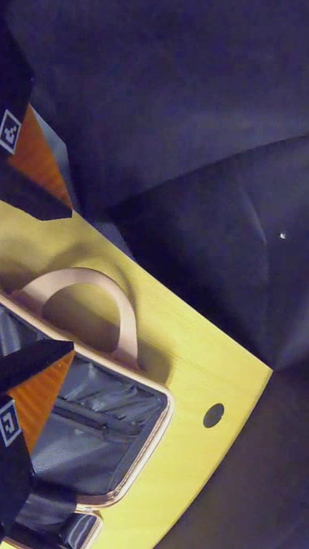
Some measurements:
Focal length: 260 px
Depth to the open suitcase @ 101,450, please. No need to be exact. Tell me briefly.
258 mm, roughly.
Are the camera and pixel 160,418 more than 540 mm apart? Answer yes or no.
no
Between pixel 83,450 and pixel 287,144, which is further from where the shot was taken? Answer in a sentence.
Pixel 287,144 is farther.
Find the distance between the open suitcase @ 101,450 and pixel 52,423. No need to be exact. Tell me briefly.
Approximately 80 mm.
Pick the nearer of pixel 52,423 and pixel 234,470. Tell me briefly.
pixel 52,423
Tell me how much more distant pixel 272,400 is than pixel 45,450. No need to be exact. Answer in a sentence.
It's 217 mm farther away.
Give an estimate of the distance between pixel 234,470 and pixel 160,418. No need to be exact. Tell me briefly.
Somewhere around 322 mm.
